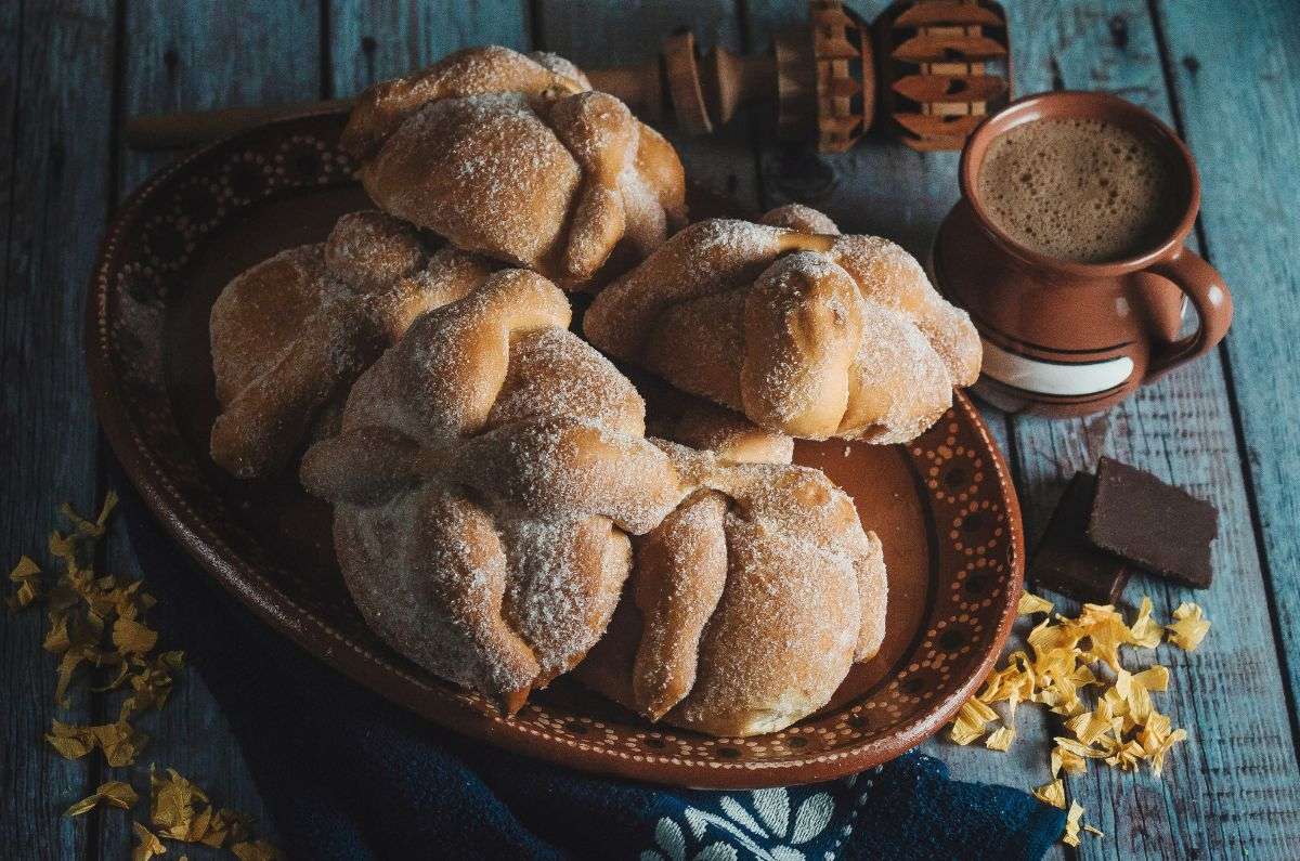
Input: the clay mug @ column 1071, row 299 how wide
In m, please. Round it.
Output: 0.12 m
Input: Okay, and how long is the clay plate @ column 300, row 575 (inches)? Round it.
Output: 14 in
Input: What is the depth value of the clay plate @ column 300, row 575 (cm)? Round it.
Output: 75 cm
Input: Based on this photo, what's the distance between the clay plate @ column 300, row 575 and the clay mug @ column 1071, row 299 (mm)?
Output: 301 mm
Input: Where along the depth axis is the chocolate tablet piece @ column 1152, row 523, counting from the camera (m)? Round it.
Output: 0.83 m
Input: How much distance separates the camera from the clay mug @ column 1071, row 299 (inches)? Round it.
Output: 32 in
